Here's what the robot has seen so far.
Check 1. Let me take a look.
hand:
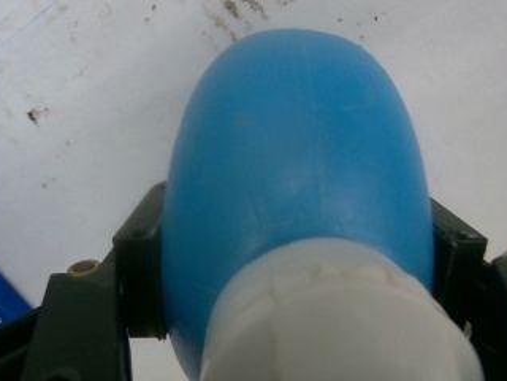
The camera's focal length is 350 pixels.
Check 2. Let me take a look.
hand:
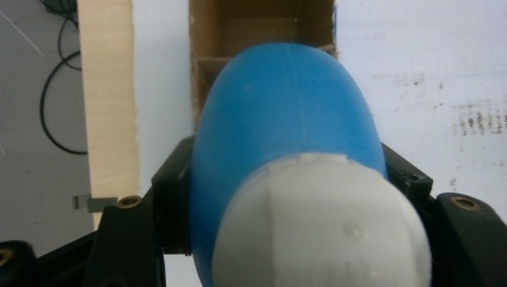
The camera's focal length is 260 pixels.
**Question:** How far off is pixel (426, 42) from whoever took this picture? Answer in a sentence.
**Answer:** In this image, the depth of pixel (426, 42) is roughly 13.0 inches.

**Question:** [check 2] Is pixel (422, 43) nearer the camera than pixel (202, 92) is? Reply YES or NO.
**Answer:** NO

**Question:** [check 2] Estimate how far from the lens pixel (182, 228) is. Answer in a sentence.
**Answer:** The z-distance from the camera to pixel (182, 228) is 3.5 inches.

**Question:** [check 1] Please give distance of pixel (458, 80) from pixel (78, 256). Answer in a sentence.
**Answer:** Going straight from pixel (458, 80) to pixel (78, 256) covers 10.7 inches.

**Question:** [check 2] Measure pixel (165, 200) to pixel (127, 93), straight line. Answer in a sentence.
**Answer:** The 3D distance between pixel (165, 200) and pixel (127, 93) comes to 13.0 inches.

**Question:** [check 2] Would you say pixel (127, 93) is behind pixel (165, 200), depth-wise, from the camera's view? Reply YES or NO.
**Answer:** YES

